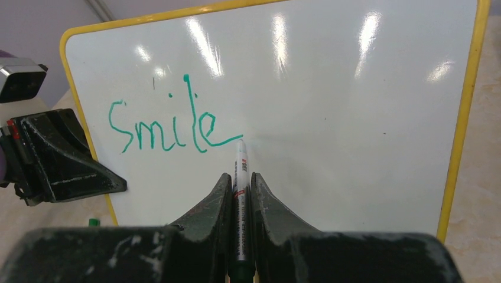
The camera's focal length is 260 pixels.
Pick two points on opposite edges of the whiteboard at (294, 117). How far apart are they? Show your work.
Actual span ~ 34.4 cm
Edges: (83, 117), (457, 117)
Apparent span = 457 - 83 = 374 px
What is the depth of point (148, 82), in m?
0.239
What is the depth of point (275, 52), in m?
0.197
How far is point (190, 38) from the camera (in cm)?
21.3
